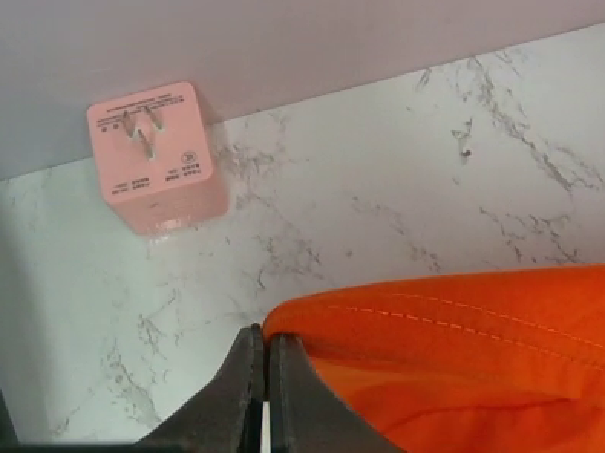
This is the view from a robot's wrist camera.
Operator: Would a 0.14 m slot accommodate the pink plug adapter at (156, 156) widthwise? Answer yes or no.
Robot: yes
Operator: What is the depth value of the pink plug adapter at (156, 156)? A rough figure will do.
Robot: The pink plug adapter at (156, 156) sits about 31 cm away.
